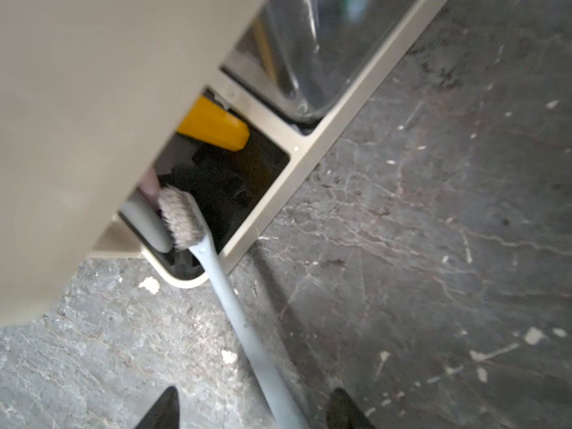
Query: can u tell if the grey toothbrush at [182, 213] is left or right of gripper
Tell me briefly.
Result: The grey toothbrush at [182, 213] lies to the gripper's left.
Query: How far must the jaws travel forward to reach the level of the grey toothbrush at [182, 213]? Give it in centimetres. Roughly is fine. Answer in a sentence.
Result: Depth-wise, along the approach, the grey toothbrush at [182, 213] lies in front of the fingers by 3 cm.
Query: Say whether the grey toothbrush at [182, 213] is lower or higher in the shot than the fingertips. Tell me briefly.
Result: The grey toothbrush at [182, 213] is higher in the shot.
